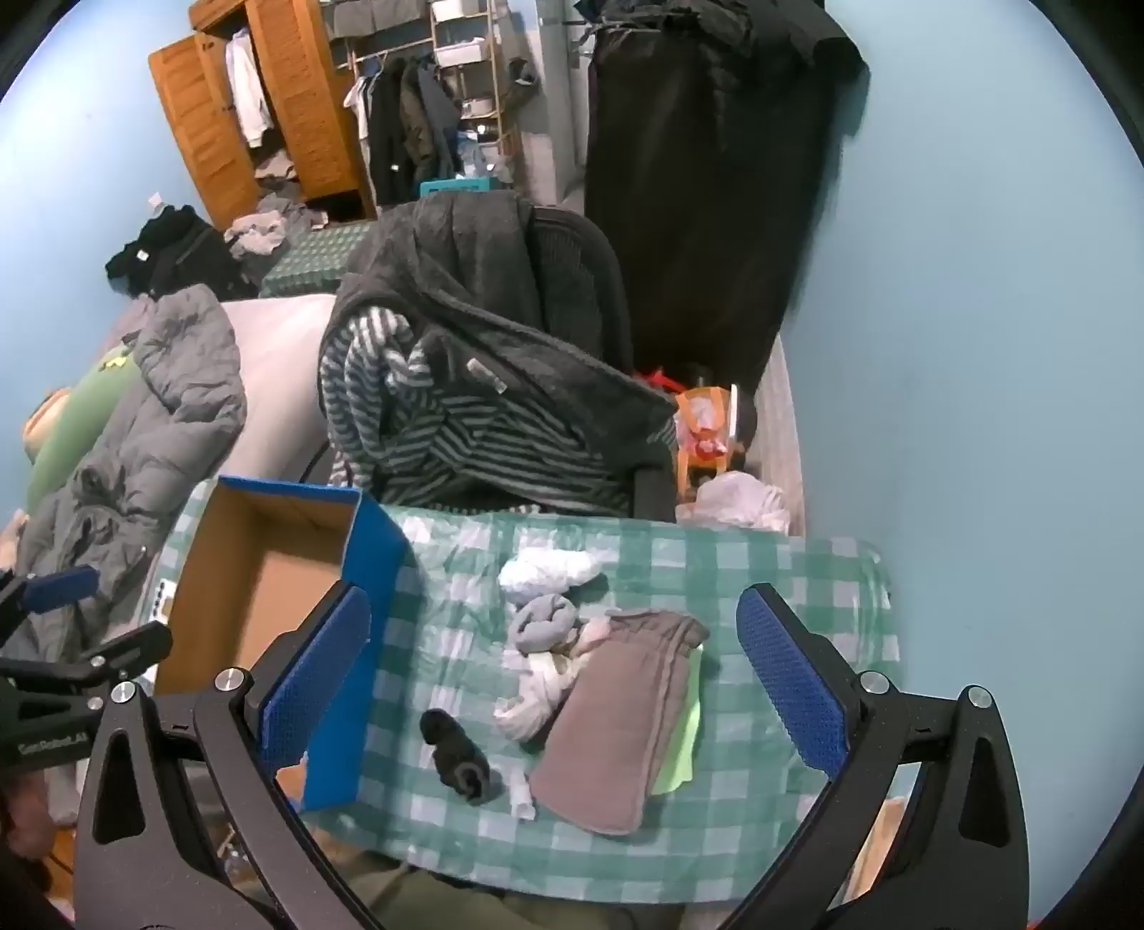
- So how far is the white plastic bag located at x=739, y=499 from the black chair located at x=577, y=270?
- They're about 541 millimetres apart.
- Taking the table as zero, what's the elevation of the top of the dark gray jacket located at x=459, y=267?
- It reaches 207 millimetres.
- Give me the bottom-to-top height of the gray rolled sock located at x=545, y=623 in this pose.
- Its top is 44 millimetres up.
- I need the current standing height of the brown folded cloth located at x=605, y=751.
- Its top is 69 millimetres up.
